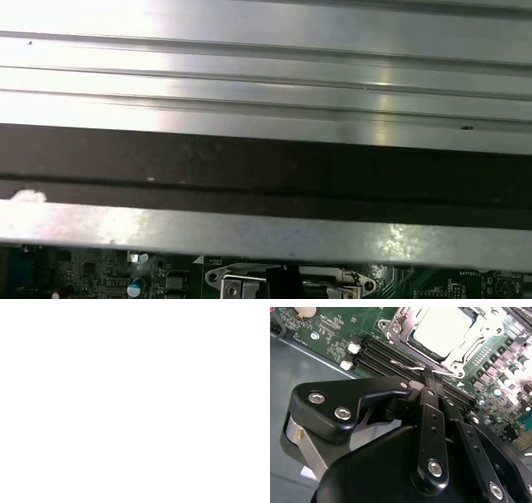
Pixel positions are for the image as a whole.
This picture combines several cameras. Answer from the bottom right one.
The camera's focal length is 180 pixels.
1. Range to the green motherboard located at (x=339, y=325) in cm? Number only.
17
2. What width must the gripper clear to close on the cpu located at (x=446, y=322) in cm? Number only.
4
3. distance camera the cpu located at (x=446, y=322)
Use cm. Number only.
16
